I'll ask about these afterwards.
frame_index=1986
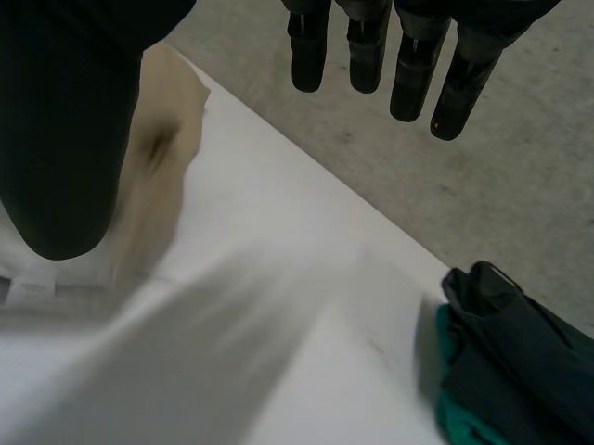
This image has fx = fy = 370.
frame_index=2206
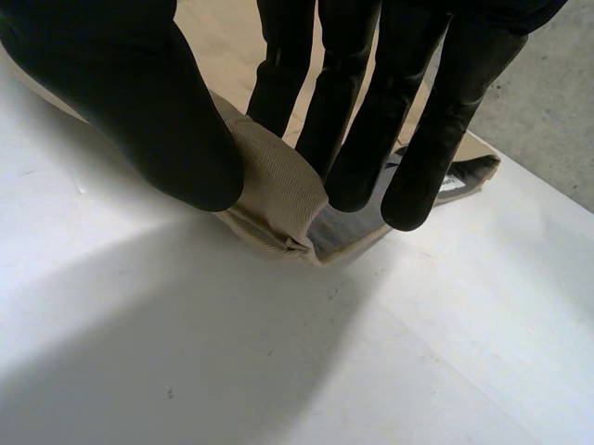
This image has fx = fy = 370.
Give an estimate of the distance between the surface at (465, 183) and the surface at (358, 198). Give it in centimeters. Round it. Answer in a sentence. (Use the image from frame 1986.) In the real scene, the surface at (465, 183) and the surface at (358, 198) are separated by 19 centimetres, point to point.
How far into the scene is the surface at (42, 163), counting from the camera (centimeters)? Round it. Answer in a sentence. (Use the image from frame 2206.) Seen from the camera, the surface at (42, 163) lies at a depth of 15 centimetres.
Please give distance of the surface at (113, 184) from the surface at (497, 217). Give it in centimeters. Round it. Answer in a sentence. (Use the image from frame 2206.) In the real scene, the surface at (113, 184) and the surface at (497, 217) are separated by 32 centimetres, point to point.
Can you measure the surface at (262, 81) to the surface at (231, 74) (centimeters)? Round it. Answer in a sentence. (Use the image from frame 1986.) Between the surface at (262, 81) and the surface at (231, 74), the distance is 7 centimetres.
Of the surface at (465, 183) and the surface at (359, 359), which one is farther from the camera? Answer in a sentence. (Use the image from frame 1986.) Of the surface at (359, 359) and the surface at (465, 183), the one with the larger depth is the surface at (465, 183).
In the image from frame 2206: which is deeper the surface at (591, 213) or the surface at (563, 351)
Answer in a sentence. Seen from the camera, of the surface at (591, 213) and the surface at (563, 351) the further one is the surface at (591, 213).
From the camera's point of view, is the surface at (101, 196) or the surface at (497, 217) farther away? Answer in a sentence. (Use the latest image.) Between the surface at (497, 217) and the surface at (101, 196), the greater distance from the camera belongs to the surface at (497, 217).
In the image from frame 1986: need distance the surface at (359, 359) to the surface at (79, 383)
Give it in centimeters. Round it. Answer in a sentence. The distance separating the surface at (359, 359) and the surface at (79, 383) is roughly 22 centimetres.
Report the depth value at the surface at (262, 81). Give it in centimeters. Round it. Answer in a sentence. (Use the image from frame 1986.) In camera coordinates, the surface at (262, 81) has a depth of 72 centimetres.
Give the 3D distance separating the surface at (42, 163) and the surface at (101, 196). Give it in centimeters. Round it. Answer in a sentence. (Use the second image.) Going straight from the surface at (42, 163) to the surface at (101, 196) covers 3 centimetres.
